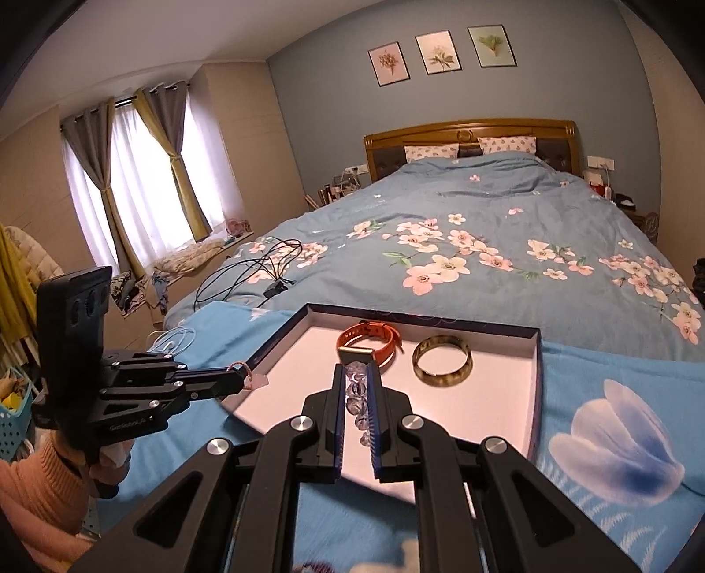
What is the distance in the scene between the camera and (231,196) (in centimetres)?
229.9

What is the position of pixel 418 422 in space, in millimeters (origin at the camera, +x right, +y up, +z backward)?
(21, -37, -79)

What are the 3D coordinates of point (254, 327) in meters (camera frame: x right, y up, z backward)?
(-0.159, -0.035, -0.409)

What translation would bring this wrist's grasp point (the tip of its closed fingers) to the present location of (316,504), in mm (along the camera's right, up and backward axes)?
(-31, -120, -41)

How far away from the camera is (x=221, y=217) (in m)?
2.487

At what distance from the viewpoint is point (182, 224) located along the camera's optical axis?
7.055 feet

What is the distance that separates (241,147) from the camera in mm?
2113

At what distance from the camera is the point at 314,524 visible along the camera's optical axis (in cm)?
15.5

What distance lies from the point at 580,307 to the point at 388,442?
495 mm

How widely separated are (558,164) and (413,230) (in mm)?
1610

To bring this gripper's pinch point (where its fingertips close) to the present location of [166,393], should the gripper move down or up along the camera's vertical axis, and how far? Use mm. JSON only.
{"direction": "down", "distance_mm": 20}

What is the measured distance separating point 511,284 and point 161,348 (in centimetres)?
69.3

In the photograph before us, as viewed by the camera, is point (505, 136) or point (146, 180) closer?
point (505, 136)

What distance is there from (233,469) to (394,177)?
1.881 metres

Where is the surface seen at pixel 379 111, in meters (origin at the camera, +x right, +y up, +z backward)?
(0.220, 1.704, -1.926)

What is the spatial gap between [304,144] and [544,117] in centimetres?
232.2

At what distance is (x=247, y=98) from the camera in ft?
6.535

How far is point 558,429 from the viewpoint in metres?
0.160

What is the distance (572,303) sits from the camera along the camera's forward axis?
379 mm

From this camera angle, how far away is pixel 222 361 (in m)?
0.358

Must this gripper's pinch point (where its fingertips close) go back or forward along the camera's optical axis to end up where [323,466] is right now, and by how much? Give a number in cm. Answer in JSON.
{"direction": "back", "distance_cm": 6.5}

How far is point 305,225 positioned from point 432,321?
3.567ft

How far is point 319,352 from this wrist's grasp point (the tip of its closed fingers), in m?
0.206

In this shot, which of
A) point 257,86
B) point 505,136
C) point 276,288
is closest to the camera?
point 276,288

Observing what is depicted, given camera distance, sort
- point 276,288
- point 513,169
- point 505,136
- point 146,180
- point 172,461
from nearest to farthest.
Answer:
point 172,461 → point 276,288 → point 513,169 → point 505,136 → point 146,180

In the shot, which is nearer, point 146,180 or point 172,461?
point 172,461

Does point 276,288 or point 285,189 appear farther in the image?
point 285,189
